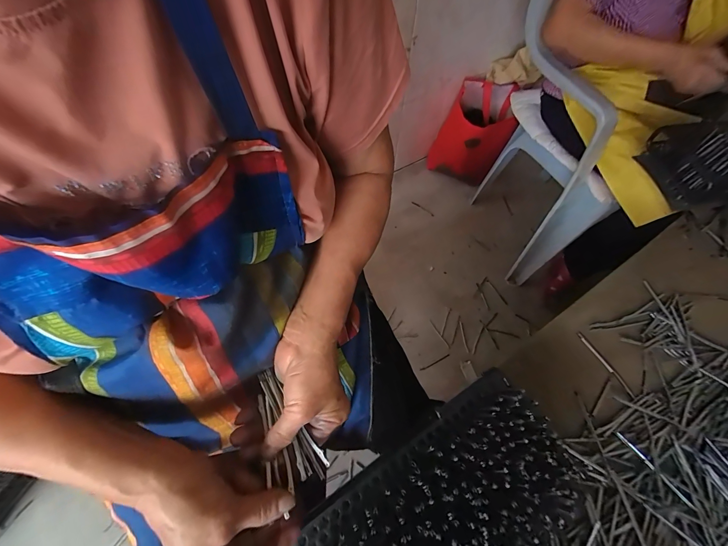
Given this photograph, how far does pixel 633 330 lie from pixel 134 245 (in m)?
0.63

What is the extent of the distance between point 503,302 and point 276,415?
2.991ft

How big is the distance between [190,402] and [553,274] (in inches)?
41.29

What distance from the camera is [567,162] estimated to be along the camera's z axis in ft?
2.57

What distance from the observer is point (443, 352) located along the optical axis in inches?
38.93

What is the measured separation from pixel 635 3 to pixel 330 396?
34.81 inches

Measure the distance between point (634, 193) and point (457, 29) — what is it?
0.73 m

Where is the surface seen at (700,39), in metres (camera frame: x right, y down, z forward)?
(0.669, -0.464, 0.650)

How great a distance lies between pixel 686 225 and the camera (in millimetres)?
589

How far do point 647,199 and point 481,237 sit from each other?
541mm

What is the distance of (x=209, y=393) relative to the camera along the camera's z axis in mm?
303

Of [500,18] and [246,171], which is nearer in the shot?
[246,171]

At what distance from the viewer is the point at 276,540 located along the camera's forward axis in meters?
0.27

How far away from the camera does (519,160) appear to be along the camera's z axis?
123.6 centimetres

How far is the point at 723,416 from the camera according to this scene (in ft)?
1.44

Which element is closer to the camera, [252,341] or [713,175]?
[252,341]

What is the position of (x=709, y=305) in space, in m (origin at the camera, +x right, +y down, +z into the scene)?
(0.560, 0.054, 0.529)

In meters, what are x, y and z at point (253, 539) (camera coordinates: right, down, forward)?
(-0.092, 0.220, 0.269)

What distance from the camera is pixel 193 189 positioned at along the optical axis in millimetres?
173

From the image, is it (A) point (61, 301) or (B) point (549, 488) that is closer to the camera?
(A) point (61, 301)

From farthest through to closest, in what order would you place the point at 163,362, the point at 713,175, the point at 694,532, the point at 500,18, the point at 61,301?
the point at 500,18 > the point at 713,175 > the point at 694,532 > the point at 163,362 > the point at 61,301

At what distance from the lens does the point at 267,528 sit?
277 millimetres

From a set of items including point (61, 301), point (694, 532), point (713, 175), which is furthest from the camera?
point (713, 175)
